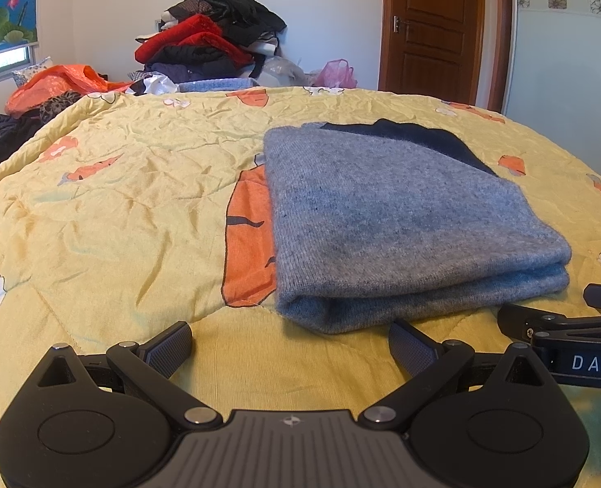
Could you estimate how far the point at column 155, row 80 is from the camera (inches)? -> Roughly 28.7 inches from the viewpoint.
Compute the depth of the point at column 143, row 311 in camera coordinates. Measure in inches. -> Around 5.8 inches.
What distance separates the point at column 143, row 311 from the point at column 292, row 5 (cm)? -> About 244.3 centimetres, straight-line.
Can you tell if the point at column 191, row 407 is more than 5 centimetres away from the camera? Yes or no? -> yes
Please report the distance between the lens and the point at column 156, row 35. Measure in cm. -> That's 135.8 centimetres.
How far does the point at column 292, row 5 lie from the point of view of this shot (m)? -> It's about 1.772 metres away.
